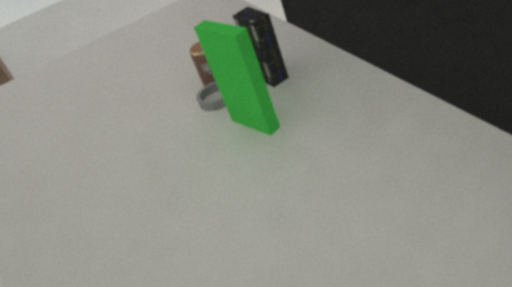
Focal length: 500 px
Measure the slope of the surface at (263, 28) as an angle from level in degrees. 90
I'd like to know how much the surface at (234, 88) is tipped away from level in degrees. 90
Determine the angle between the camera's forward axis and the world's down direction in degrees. 52
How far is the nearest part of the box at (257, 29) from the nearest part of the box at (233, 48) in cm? 11.0
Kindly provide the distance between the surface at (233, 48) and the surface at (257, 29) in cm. 18.6
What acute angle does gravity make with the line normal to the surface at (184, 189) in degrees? 0
